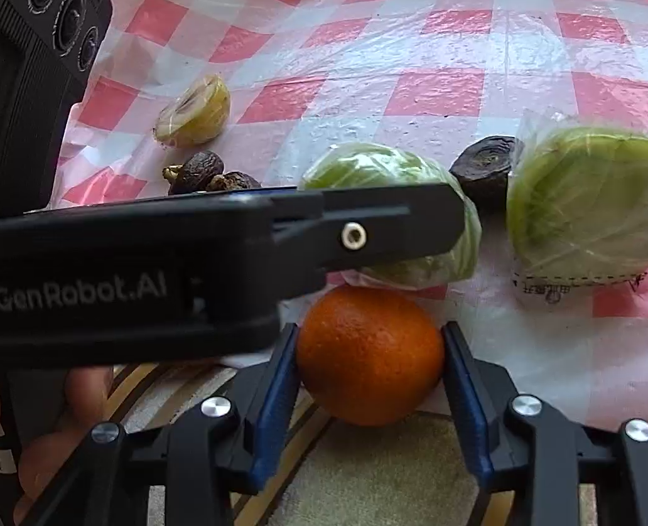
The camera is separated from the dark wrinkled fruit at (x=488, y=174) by 131 mm.
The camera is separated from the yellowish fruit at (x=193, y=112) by 238 mm.
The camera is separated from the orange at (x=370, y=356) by 96 mm.
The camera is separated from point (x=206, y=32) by 365 mm.
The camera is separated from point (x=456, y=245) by 104 mm.
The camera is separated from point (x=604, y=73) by 176 mm.
